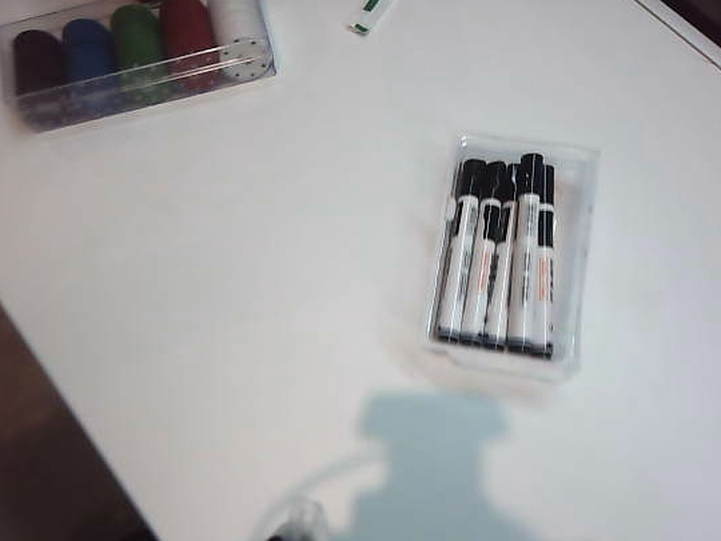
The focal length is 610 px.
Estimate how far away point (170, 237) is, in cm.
45.7
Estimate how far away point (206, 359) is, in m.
0.428
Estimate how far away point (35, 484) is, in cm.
102.3
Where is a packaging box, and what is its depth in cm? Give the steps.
Position in the image: (580, 258)
Edge pixels: (437, 250), (585, 265)
Size in the image = √((585 − 437)² + (265 − 250)²) = 149 px
Actual size ≈ 10.4 cm
Depth = focal length × actual size ÷ size in the image = 610 × 10.4 ÷ 149 = 42.6 cm
